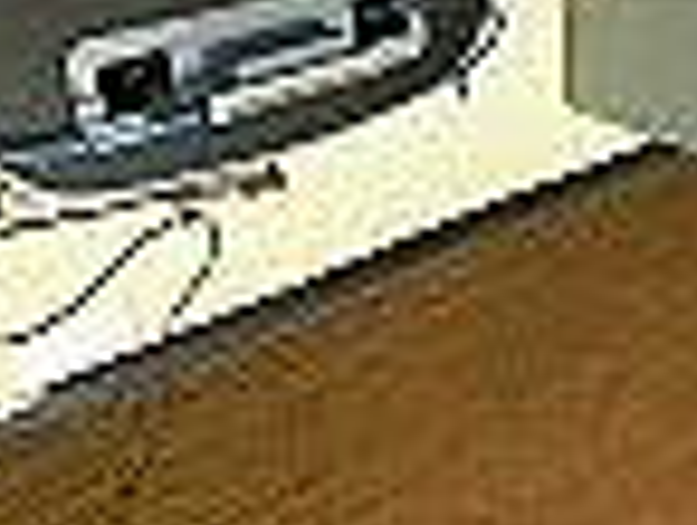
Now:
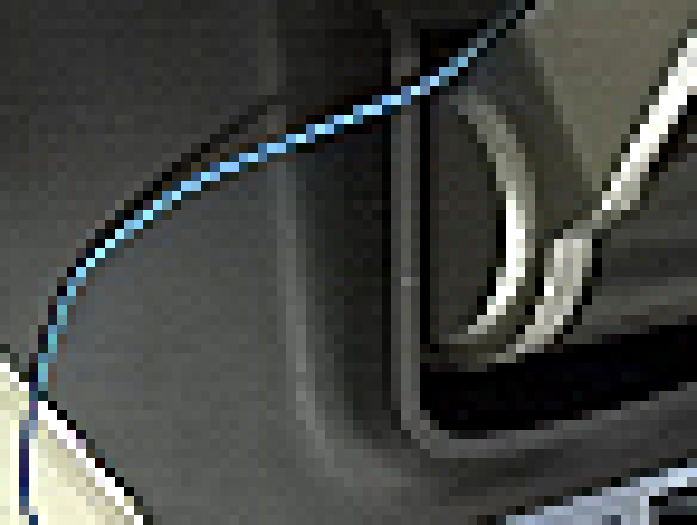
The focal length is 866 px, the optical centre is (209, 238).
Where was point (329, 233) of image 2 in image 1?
out of view
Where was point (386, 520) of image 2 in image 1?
[78, 3]
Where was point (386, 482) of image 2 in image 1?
out of view
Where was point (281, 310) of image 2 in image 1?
out of view
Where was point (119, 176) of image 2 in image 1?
out of view
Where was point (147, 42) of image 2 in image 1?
out of view
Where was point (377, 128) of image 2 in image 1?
out of view
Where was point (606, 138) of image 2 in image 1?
out of view
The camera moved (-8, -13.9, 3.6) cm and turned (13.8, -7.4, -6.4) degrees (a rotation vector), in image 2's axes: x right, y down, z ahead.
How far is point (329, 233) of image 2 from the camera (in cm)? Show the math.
Same point in image 1: out of view, so can't triangulate
Depth: about 35.2 cm
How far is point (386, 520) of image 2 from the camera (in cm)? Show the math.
Same point in image 1: (78, 3)
Lens distortion: small
With the camera's turn undone = (78, 3) rotated by (-13.8, 7.4, 6.4) degrees = (208, 212)
Disparity in y = 212 - 520 = -308 px
Pixels from centre = 212 - 238 = -26 px
Depth = (focal length * move down - pixels from centre * move ahead) / disparity = (866 * (-13.9) - (-26) * 3.6) / (-308) = (-12037.4 - (-93.6)) / (-308) = -11943.8 / (-308) = 38.8 cm
